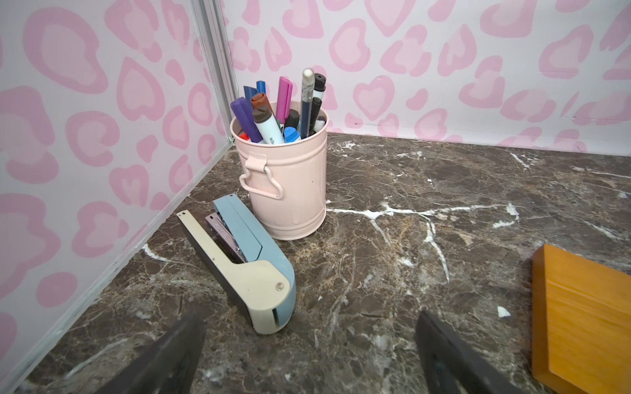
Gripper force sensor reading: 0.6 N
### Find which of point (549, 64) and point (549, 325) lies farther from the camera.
That's point (549, 64).

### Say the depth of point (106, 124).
Roughly 10.6 inches.

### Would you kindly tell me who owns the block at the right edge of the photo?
Sorry, I can't tell from a photo.

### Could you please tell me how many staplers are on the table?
There is one stapler on the table.

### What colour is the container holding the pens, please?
The container holding the pens is pink.

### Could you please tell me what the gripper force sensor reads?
The gripper force sensor reads 0.6 N.

